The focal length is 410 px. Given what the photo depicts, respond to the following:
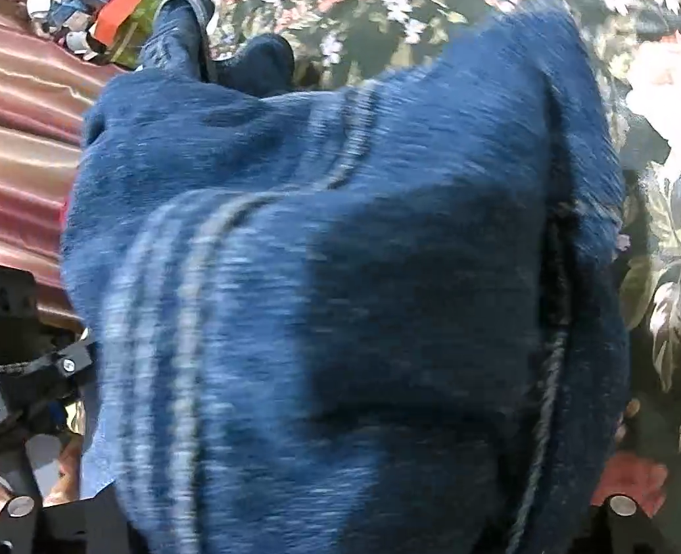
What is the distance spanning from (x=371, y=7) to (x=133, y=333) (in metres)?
0.213

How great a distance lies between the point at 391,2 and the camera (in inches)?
6.86

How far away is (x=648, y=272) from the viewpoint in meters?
0.097

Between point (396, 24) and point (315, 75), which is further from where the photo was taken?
point (315, 75)

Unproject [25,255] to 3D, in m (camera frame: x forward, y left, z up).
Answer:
(1.329, 1.326, 0.109)

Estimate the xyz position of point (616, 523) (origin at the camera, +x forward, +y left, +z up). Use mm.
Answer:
(56, -57, -49)

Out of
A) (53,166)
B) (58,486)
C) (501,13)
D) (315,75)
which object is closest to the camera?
(501,13)

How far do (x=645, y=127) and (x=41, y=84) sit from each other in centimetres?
197.2

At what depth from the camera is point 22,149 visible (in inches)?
49.61

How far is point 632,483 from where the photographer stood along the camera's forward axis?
8.9 cm

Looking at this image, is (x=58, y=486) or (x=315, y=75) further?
(x=315, y=75)

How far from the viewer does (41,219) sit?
4.399ft

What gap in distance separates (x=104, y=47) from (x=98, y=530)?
1.740 meters

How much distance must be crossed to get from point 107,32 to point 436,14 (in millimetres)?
1483

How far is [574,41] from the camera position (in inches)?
2.87

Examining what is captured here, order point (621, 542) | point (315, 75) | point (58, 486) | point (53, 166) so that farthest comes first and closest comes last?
point (53, 166)
point (315, 75)
point (58, 486)
point (621, 542)

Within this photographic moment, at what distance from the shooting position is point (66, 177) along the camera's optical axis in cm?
140.3

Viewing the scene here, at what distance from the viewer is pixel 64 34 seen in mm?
1244

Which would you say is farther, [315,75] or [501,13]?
[315,75]

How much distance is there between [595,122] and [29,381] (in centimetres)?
20.7

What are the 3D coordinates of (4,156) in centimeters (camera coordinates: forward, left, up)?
(120.6, 140.0, 53.5)

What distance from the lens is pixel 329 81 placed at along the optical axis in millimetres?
219

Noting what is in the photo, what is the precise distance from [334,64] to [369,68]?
0.037m
